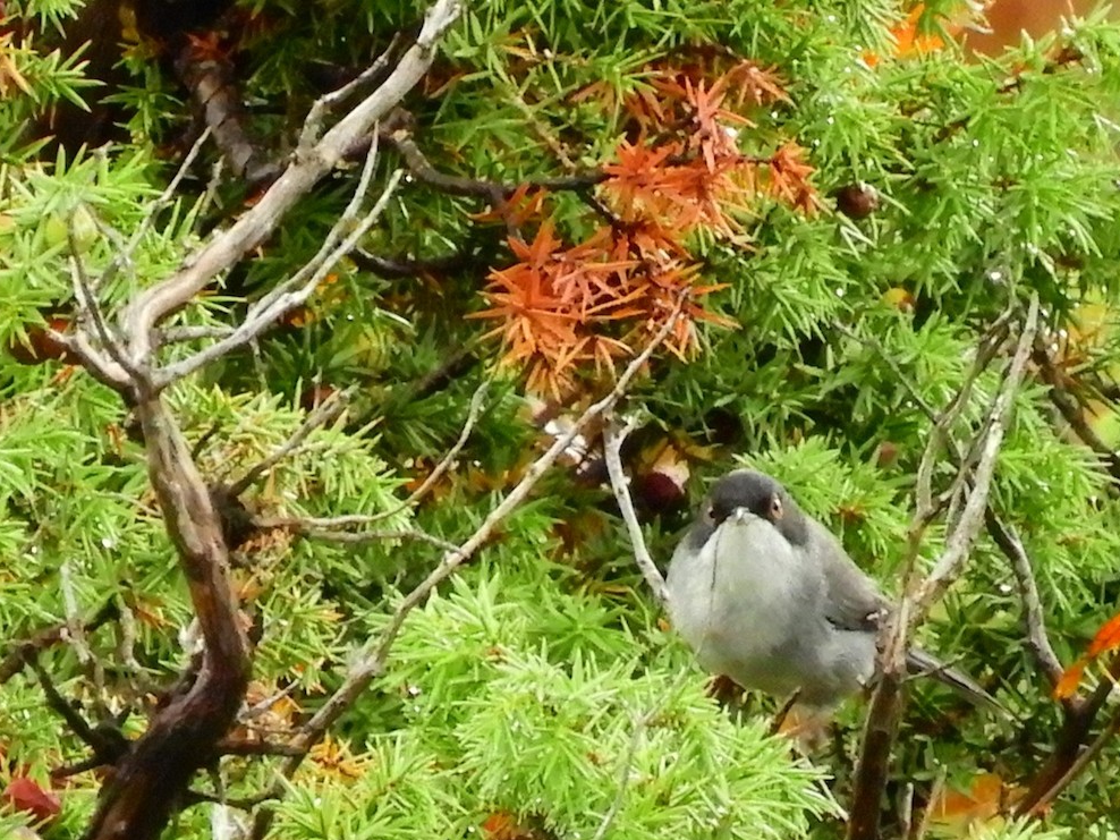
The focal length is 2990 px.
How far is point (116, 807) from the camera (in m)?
0.557
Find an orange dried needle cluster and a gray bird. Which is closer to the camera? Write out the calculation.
Orange dried needle cluster: at (643, 232), depth ≈ 71.0 cm
Gray bird: at (781, 600), depth ≈ 85.8 cm
Compare the depths: 71.0 < 85.8
Answer: orange dried needle cluster
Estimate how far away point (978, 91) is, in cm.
77.6
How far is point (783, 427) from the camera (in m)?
0.787
